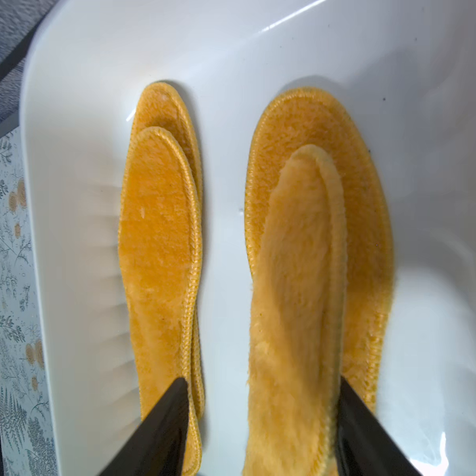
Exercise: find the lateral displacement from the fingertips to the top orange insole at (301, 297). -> right: 0.016 metres
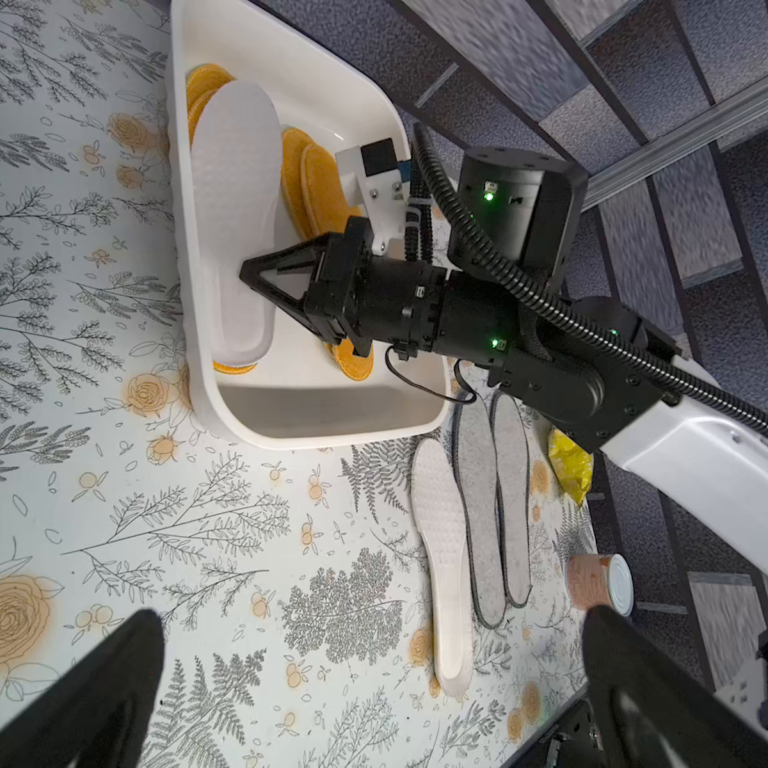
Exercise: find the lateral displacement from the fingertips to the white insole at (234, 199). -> left: 0.107 metres
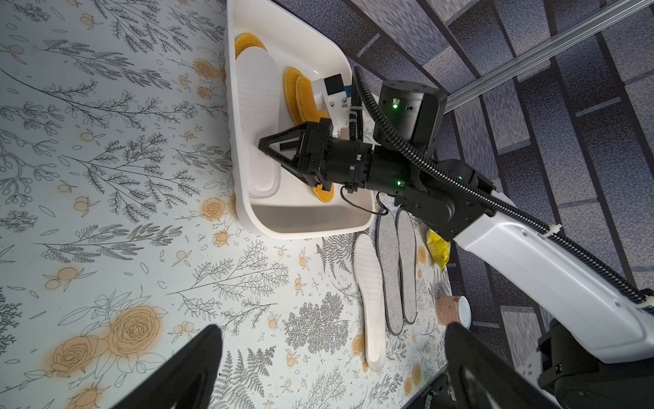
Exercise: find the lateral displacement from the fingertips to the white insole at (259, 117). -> left: 0.106 metres
